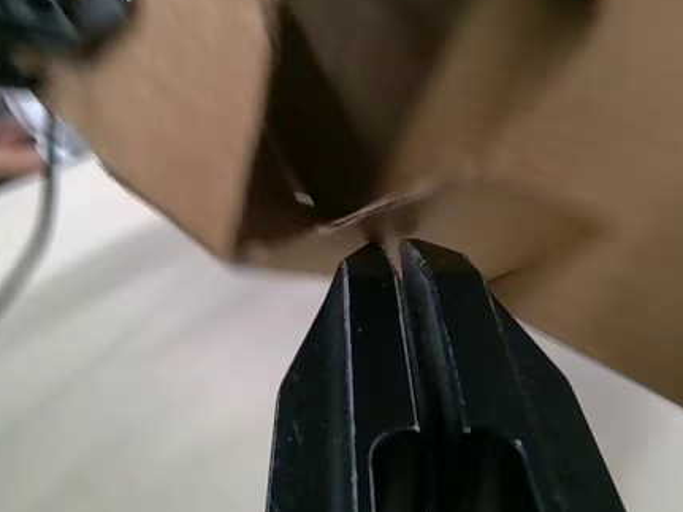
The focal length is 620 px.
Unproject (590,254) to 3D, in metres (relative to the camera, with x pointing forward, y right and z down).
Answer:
(0.105, 0.042, 0.000)

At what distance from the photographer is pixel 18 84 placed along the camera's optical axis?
0.596ft

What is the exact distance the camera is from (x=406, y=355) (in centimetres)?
6.8

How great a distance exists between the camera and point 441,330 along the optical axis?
70mm

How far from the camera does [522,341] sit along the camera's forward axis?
0.235 ft

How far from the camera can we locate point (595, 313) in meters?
0.104

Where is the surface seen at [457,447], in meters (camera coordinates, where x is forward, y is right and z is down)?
(0.062, 0.011, 0.019)

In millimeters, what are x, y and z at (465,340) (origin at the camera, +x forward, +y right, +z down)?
(69, 13, 9)

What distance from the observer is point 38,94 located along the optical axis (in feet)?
0.608

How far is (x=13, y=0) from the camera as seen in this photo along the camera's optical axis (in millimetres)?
161

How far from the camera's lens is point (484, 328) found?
0.230 ft

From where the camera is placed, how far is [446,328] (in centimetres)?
7.0
